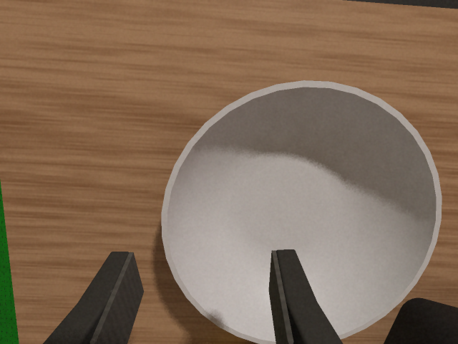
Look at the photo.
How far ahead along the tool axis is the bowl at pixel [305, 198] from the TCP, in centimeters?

8.4 cm

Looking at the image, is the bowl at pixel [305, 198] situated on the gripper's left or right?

Right

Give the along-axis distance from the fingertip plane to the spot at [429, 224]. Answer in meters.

0.055 m

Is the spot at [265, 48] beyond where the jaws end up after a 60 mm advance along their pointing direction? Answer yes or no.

Yes

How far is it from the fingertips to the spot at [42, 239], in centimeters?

14.9 cm

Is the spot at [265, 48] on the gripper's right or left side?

Right

